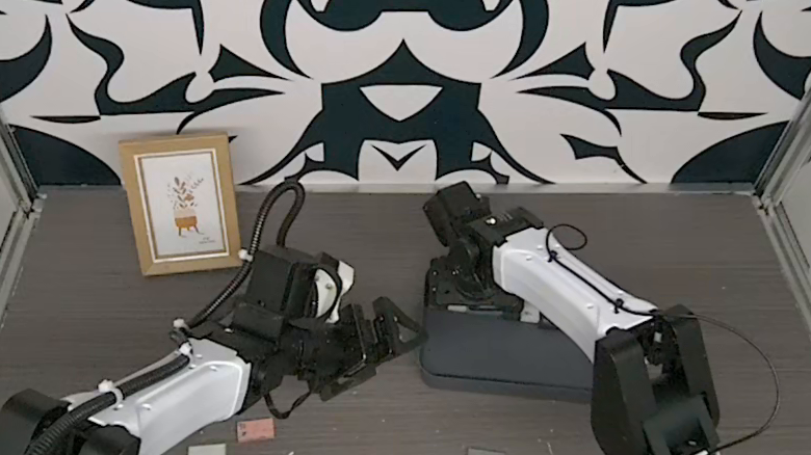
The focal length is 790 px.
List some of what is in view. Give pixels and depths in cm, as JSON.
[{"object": "wooden picture frame", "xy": [185, 205], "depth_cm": 108.1}]
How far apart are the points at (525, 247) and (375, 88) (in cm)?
43.2
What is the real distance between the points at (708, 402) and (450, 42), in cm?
61.2
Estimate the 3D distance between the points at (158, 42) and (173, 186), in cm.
19.7
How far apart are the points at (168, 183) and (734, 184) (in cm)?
88.9
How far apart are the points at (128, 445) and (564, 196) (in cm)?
90.7
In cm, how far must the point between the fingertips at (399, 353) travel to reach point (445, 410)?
13.6
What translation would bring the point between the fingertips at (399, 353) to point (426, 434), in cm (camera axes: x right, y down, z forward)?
3.7, 10.8, 7.7
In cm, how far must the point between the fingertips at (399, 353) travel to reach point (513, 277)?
17.6
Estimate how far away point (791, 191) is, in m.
1.240
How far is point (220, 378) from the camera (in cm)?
63.5
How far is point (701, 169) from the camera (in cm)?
123.4
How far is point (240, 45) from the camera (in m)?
1.077
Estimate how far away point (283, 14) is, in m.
1.038
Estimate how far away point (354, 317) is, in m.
0.811
